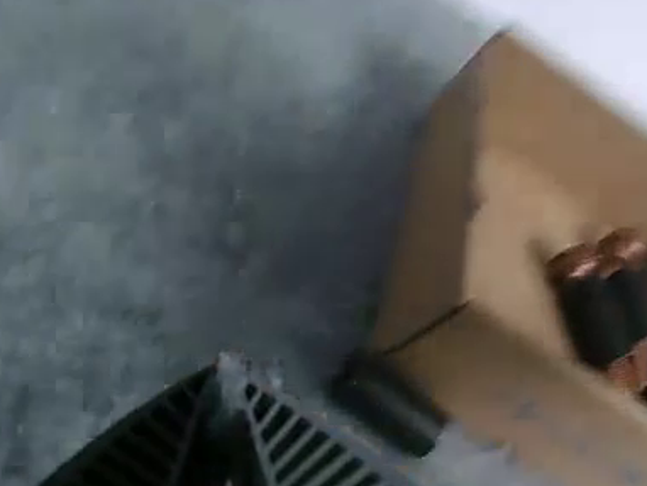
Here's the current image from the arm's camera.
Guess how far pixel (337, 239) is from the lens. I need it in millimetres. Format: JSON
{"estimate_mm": 276}
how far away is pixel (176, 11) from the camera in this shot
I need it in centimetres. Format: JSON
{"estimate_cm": 29.7}
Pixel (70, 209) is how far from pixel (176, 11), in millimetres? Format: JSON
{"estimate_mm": 111}
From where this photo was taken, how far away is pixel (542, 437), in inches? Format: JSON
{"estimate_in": 9.8}
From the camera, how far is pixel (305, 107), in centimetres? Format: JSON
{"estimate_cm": 30.7}
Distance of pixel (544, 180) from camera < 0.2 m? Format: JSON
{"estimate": false}
